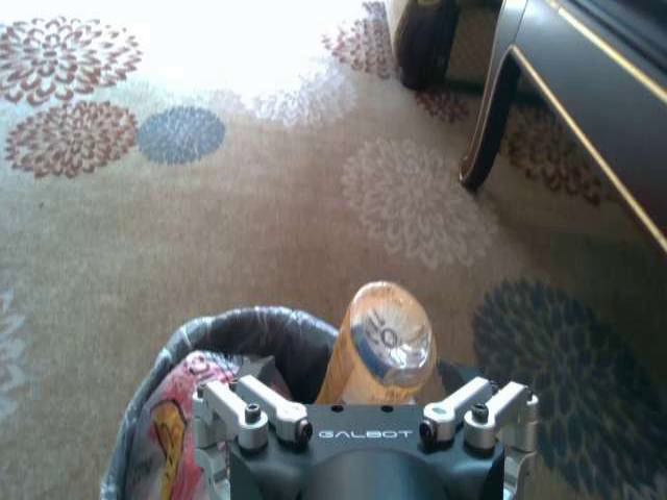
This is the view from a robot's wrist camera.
What's the depth to the bottle at pixel (380, 339)? Measure in metres. Answer in a sentence.
I'd estimate 0.20 metres.
What's the depth to the bag at pixel (172, 428)? Measure in metres. Answer in a sentence.
I'd estimate 0.24 metres.
What's the depth to the spot at pixel (651, 78)? Measure in metres. Answer in a sentence.
I'd estimate 0.46 metres.
